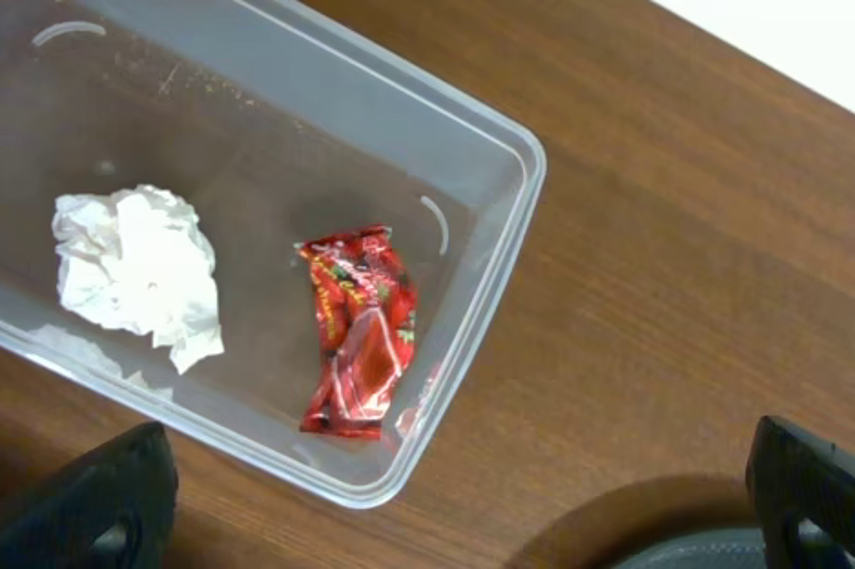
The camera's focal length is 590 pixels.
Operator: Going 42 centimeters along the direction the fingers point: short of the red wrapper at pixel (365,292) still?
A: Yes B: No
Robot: B
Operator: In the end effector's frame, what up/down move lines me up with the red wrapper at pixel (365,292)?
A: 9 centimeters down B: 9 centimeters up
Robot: A
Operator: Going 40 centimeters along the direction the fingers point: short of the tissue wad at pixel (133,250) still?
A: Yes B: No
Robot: B
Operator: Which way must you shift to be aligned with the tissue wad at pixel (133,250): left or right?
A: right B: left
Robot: B
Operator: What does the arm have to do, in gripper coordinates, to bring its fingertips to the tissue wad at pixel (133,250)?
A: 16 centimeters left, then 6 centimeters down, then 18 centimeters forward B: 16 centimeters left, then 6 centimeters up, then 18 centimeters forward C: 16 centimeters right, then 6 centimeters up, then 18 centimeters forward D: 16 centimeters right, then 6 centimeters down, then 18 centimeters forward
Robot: A
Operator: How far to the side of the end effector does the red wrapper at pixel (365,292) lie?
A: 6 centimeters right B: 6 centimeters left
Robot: B
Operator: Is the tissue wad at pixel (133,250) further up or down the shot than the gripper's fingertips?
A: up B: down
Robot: A
